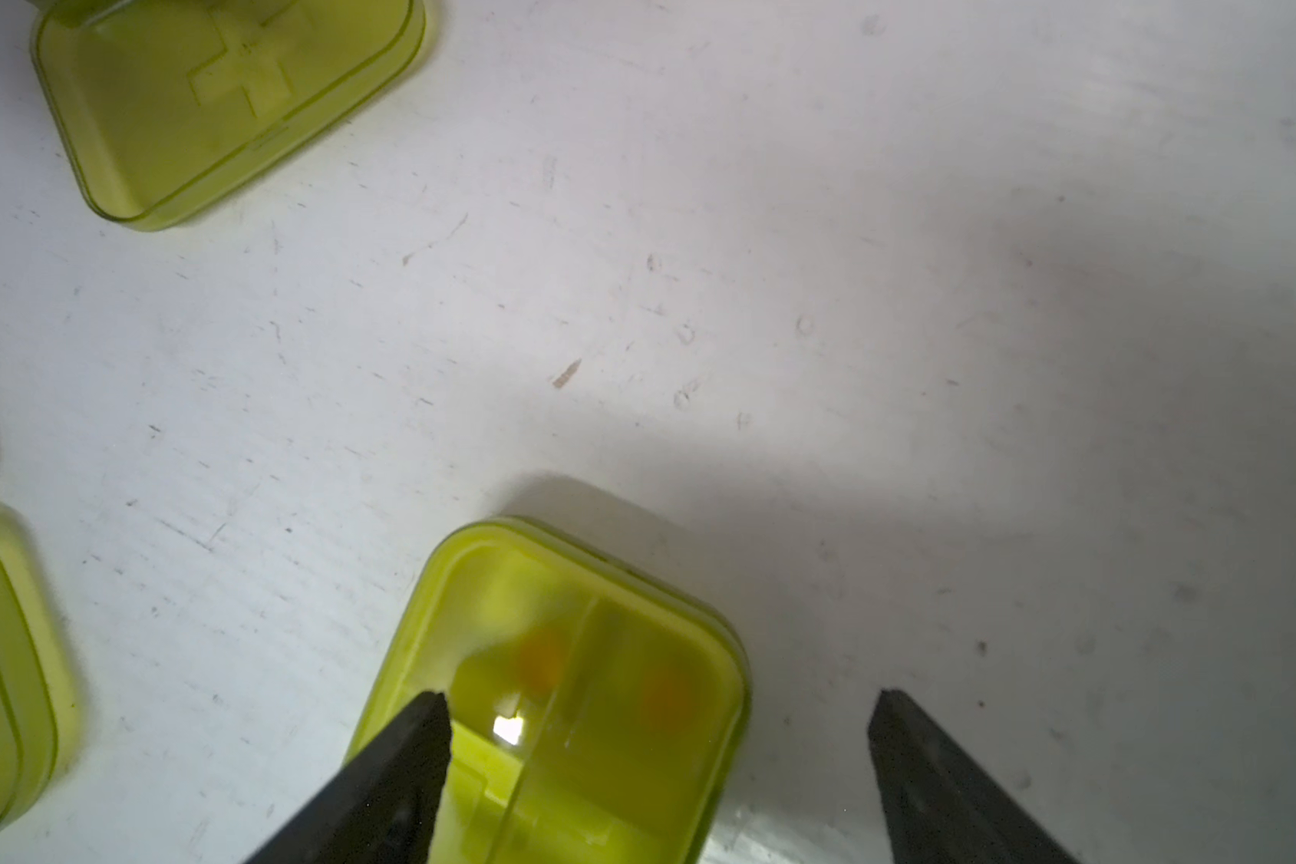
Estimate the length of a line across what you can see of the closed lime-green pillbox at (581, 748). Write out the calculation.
Physical size ~ 7.1 cm
Edges: (381, 665), (715, 804)
Size in the image = sqrt((715 - 381)**2 + (804 - 665)**2) = 362 px
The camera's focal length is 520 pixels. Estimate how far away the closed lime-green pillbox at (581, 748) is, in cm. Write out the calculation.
Depth = focal length * physical size / size in the image = 520 * 7.1 / 362 = 10.2 cm
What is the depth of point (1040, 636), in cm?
10.7
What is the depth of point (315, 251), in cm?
13.3
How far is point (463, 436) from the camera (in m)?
0.124
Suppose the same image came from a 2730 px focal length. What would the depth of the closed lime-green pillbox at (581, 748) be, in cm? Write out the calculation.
Depth = focal length * physical size / size in the image = 2730 * 7.1 / 362 = 53.5 cm
